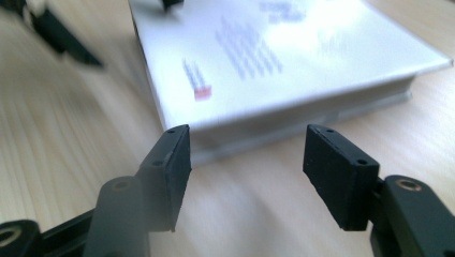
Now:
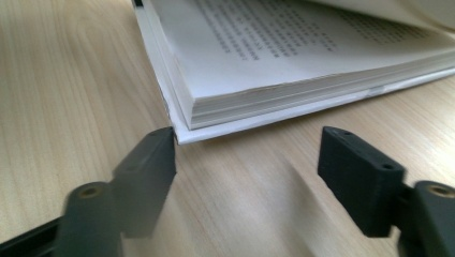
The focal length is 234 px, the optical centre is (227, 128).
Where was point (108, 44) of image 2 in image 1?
[48, 107]
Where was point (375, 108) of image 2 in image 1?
hidden
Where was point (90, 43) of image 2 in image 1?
[28, 107]
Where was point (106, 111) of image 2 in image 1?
[43, 186]
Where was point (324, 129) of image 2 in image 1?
on the gripper
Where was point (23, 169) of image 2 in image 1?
out of view
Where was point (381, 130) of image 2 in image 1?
hidden
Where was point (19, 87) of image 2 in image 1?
out of view
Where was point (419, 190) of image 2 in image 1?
on the gripper
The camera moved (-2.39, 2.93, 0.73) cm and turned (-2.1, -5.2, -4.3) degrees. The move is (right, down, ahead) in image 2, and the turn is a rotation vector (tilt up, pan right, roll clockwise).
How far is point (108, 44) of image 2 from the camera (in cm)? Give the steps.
Match in image 1: (48, 107)
Lens distortion: small
Corrected for the turn = (48, 107) rotated by (2.1, 5.2, 4.3) degrees = (81, 88)
Shift in y = 88 − 44 = 44 px
Pixels from centre = 88 − 128 = -40 px
Depth = (focal length × move down − pixels from centre × move ahead) ÷ shift = (234 × 2.93 − (-40) × 0.73) ÷ 44 = (685.62 − (-29.2)) ÷ 44 = 714.82 ÷ 44 = 16.2 cm
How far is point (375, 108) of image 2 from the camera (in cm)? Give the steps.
Match in image 1: hidden, so can't triangulate
Estimated depth ≈ 14.9 cm
